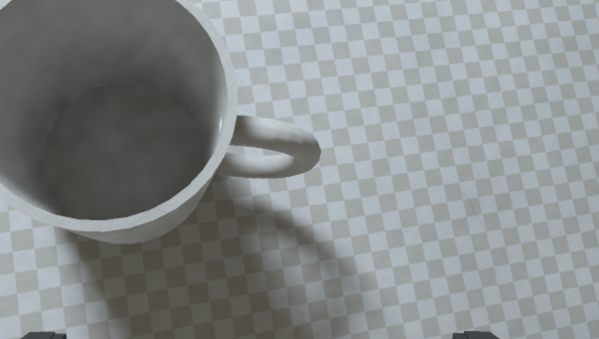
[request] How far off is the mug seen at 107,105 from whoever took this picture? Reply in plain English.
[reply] Around 235mm.
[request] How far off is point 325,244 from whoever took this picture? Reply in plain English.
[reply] Around 253mm.
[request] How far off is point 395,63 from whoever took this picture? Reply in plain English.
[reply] Around 279mm.
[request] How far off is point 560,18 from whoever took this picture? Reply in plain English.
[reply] Around 310mm.
